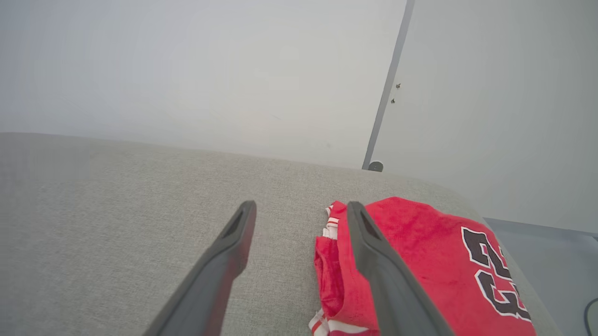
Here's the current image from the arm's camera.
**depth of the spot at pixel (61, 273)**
~8.5 inches

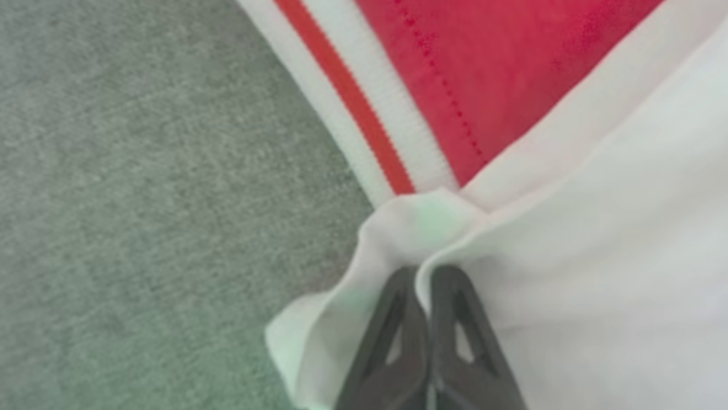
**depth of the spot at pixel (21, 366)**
~4.4 inches

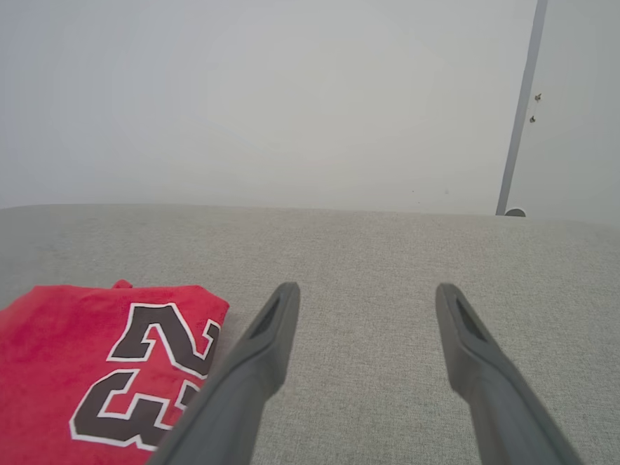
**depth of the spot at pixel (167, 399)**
~8.6 inches

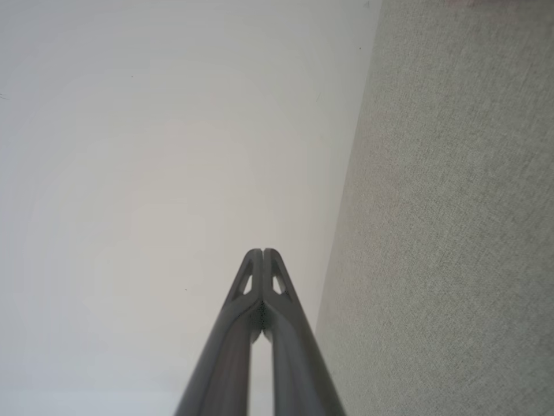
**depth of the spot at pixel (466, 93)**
~6.6 inches

